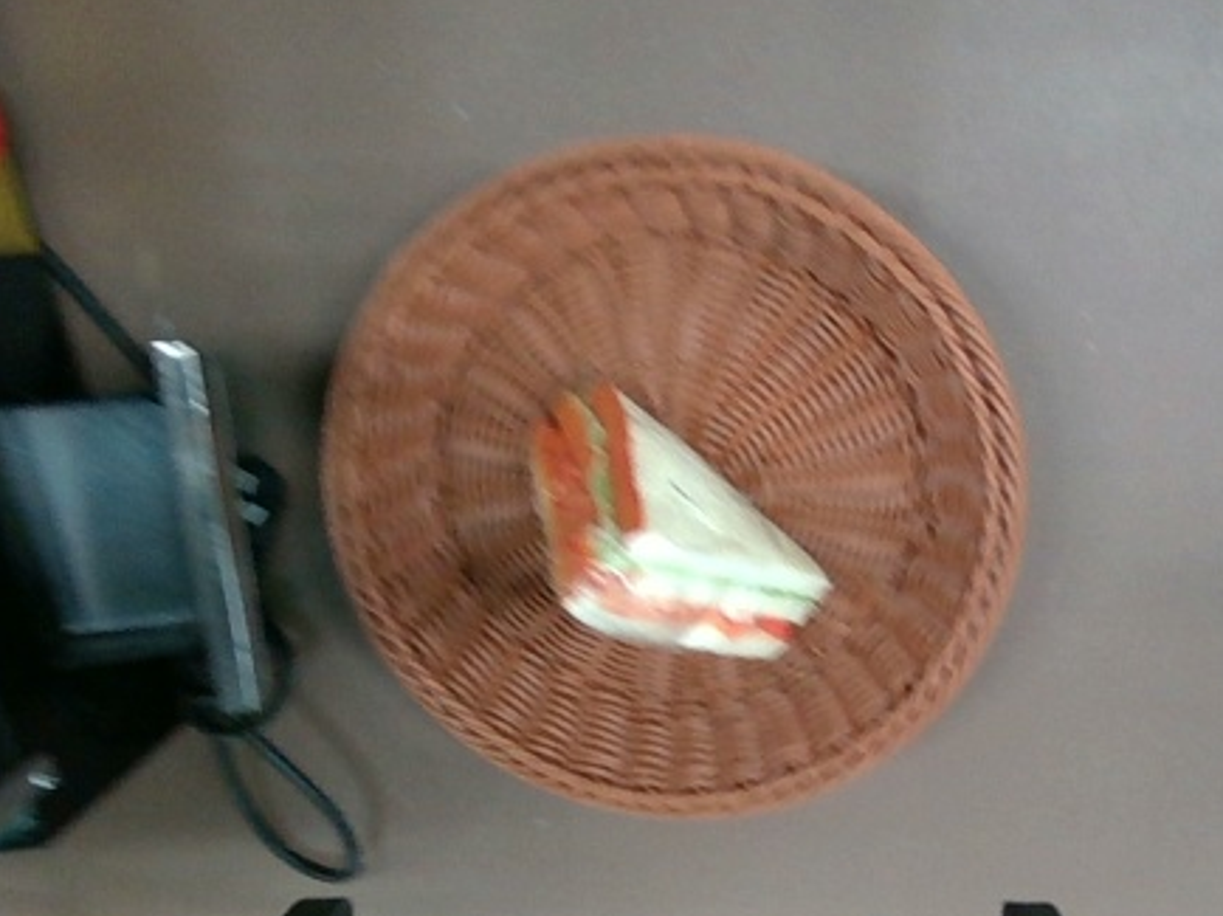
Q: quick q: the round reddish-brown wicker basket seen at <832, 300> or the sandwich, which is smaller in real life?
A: The sandwich.
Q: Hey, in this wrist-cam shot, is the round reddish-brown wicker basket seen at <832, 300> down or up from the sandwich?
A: Up.
